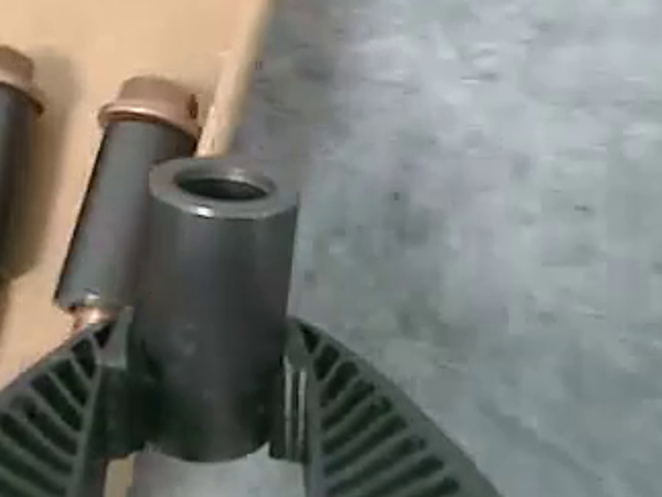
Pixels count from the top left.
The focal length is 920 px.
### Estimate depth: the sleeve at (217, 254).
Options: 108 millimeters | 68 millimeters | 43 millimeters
108 millimeters

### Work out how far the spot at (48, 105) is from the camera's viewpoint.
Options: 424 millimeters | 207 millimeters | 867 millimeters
207 millimeters

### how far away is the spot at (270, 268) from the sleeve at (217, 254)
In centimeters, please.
0.8 centimeters

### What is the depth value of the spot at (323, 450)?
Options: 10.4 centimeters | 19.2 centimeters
10.4 centimeters

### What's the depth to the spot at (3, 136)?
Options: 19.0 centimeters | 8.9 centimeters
19.0 centimeters

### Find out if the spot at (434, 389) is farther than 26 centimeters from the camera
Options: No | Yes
No

